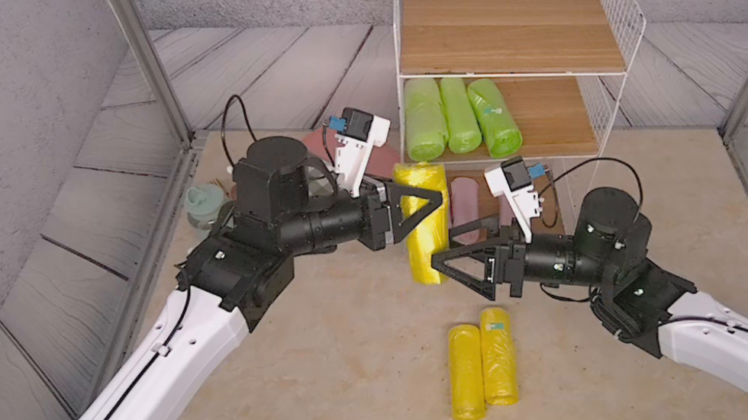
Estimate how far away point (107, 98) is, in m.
0.991
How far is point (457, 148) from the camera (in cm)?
85.0
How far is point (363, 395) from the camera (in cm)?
88.4
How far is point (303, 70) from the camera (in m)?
1.162
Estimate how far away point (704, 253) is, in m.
1.043
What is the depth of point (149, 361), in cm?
45.6
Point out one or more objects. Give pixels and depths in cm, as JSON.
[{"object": "green bag roll", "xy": [464, 136], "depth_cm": 84.0}, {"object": "bright green bag roll", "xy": [503, 139], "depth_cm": 83.9}, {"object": "yellow bag roll", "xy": [466, 370], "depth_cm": 85.6}]
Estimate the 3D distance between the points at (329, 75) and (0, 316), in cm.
67.0
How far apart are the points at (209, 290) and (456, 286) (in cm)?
56.5
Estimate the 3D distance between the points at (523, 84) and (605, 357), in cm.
46.2
